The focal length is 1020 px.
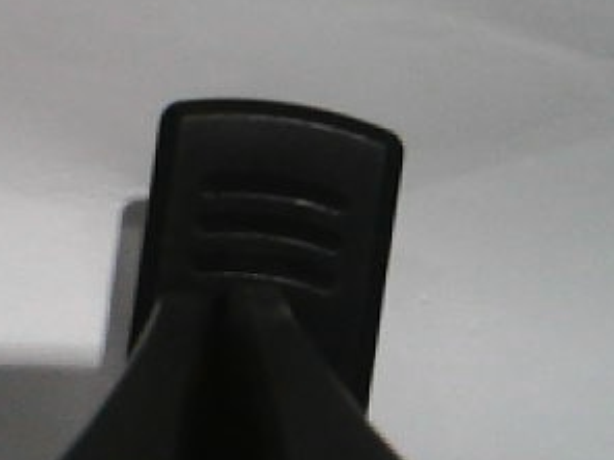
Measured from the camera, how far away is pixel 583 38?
233mm

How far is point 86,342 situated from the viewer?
0.21m

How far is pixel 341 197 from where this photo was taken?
131mm

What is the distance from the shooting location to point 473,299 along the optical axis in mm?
217

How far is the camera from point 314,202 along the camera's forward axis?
5.13 inches

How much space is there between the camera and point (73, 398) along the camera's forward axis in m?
0.21

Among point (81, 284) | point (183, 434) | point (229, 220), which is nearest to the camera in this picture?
point (183, 434)

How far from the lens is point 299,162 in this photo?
0.13m

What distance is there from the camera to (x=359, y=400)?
132mm

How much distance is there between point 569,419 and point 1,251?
11.9cm

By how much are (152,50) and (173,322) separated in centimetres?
12.5

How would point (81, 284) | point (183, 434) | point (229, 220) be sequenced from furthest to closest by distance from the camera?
point (81, 284) → point (229, 220) → point (183, 434)

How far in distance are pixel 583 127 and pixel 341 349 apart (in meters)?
0.12

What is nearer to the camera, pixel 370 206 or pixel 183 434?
pixel 183 434

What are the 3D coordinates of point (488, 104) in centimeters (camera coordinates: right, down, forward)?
(3.9, -2.7, 22.6)

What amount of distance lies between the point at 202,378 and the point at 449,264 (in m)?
0.13

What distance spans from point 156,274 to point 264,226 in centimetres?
1.5

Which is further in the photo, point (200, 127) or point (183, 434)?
point (200, 127)

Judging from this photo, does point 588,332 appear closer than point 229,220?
No

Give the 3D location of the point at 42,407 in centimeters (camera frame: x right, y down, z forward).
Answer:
(-5.3, 3.5, 20.6)

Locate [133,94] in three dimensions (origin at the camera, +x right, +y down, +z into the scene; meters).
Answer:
(-0.038, -0.029, 0.219)

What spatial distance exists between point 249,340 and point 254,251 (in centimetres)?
2.6

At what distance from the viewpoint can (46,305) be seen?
8.23 inches
